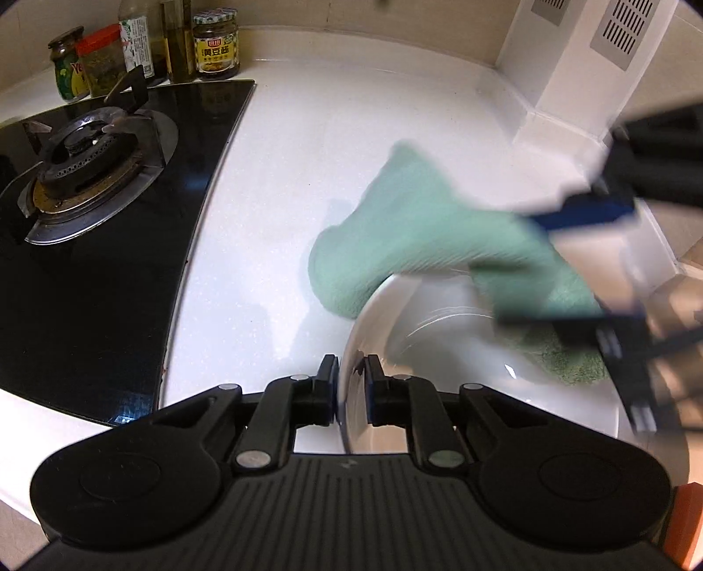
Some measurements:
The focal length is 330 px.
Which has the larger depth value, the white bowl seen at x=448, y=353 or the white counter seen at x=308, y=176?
white counter

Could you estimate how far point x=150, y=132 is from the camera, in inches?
8.0

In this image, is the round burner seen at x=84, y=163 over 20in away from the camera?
no

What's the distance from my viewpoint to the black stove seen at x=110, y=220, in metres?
0.212

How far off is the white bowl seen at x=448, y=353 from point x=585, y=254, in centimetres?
23.6

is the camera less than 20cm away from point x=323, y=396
yes

